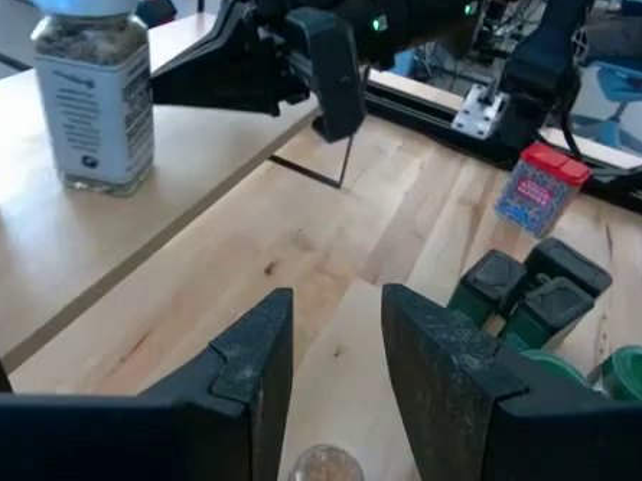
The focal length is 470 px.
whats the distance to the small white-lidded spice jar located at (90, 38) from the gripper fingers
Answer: 6.7 inches
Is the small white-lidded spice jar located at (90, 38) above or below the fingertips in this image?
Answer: above
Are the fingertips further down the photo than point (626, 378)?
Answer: no
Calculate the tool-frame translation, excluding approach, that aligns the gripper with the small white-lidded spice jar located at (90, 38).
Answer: left by 3.9 inches, up by 2.5 inches
